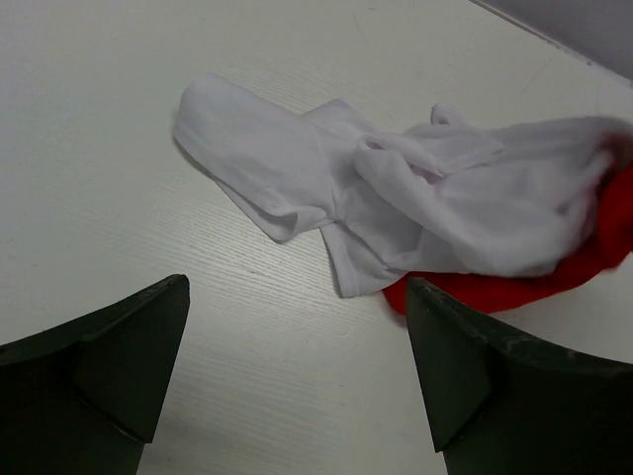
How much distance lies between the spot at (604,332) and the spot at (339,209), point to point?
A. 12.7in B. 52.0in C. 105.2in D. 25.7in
A
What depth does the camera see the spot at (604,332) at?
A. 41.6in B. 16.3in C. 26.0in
B
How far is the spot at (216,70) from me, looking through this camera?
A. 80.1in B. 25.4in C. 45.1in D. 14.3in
D
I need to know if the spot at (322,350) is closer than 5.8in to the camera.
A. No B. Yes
A
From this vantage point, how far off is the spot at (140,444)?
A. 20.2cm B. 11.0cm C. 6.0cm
B
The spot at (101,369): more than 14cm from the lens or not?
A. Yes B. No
B
